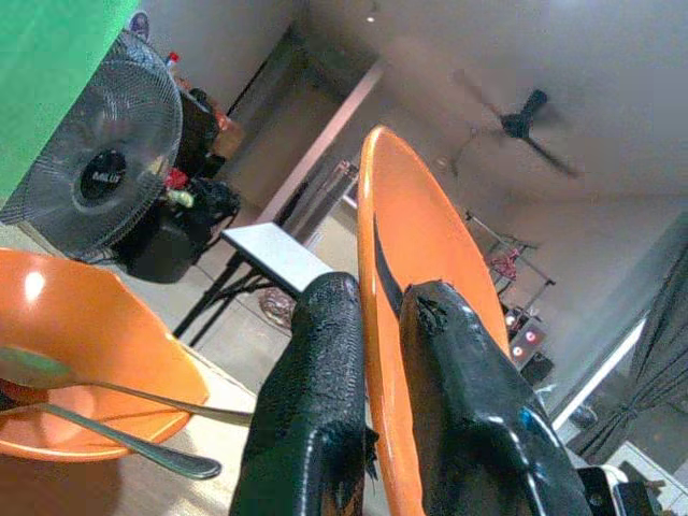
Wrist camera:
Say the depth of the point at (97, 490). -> roughly 0.263 metres
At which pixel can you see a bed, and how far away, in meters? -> The camera can't see the bed from here.
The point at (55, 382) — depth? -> roughly 0.289 metres
